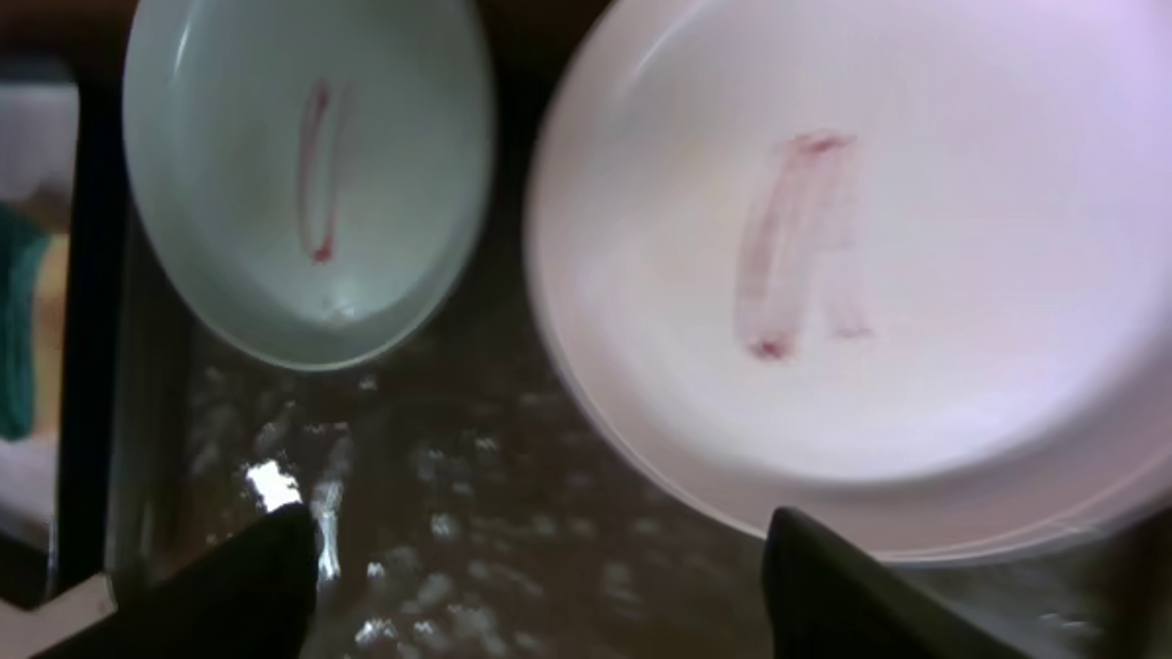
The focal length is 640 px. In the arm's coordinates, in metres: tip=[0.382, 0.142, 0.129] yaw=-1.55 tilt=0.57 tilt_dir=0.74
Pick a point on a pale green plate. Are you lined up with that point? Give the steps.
Pale green plate: at (307, 148)
Where the gripper would land: (688, 404)
Gap right in the picture ≈ -0.158 m
Gap up in the picture ≈ 0.097 m
Picture right, in the arm's axes = (cos(yaw), sin(yaw)) = (cos(-1.55), sin(-1.55)) = (0.021, -1.000)
Picture up, in the arm's axes = (-sin(yaw), cos(yaw)) = (1.000, 0.021)
Move = gap right × picture right + gap up × picture up = -0.158 × (0.021, -1.000) + 0.097 × (1.000, 0.021) = (0.094, 0.160) m
Target = tip + move = (0.382, 0.142) + (0.094, 0.160) = (0.476, 0.302) m
Distance to move = √(0.094² + 0.160²) = 0.186 m
Lined up (within 0.02 m)? 0.186 ≥ 0.02, so no
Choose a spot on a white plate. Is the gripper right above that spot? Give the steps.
White plate: at (858, 246)
Where the gripper would land: (688, 404)
Gap right in the picture ≈ 0.050 m
Gap up in the picture ≈ 0.052 m
Picture right, in the arm's axes = (cos(yaw), sin(yaw)) = (cos(-1.55), sin(-1.55)) = (0.021, -1.000)
Picture up, in the arm's axes = (-sin(yaw), cos(yaw)) = (1.000, 0.021)
Move = gap right × picture right + gap up × picture up = 0.050 × (0.021, -1.000) + 0.052 × (1.000, 0.021) = (0.053, -0.049) m
Target = tip + move = (0.382, 0.142) + (0.053, -0.049) = (0.435, 0.093) m
Distance to move = √(0.053² + (-0.049)²) = 0.072 m
Lined up (within 0.02 m)? 0.072 ≥ 0.02, so no
